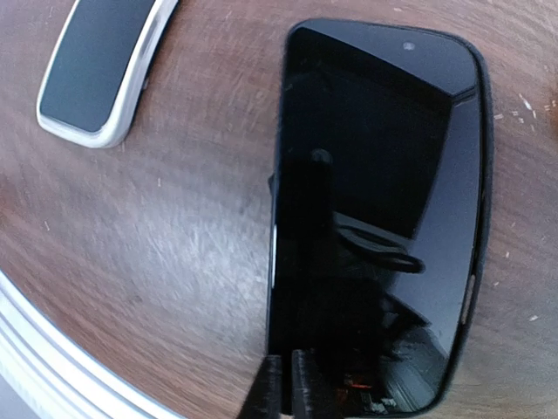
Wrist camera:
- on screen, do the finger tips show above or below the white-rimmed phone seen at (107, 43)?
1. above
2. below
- 2. below
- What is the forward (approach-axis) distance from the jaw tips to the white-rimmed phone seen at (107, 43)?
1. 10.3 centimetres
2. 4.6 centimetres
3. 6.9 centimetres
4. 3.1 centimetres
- 3. 6.9 centimetres
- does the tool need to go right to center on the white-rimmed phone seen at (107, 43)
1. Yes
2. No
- 2. No
